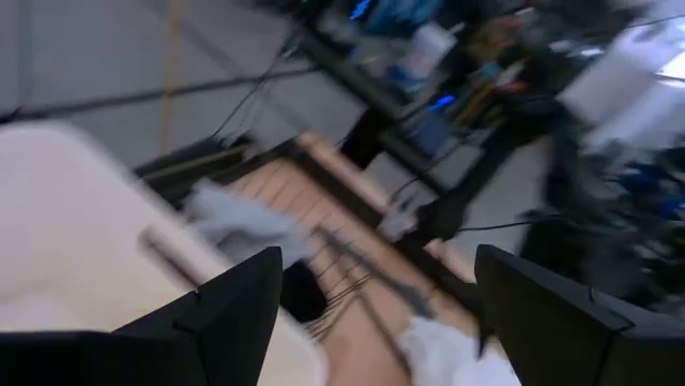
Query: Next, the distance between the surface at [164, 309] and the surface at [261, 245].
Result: Approximately 16.3 in.
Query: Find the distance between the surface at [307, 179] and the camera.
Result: Approximately 31.4 in.
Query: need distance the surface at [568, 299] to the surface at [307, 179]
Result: Approximately 29.2 in.
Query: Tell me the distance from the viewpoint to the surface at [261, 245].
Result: Approximately 18.6 in.
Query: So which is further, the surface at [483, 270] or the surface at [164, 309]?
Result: The surface at [483, 270].
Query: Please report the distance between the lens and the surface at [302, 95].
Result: Approximately 116.9 in.
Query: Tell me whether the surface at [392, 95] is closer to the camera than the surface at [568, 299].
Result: No.
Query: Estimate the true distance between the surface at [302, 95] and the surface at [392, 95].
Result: Approximately 79.5 in.
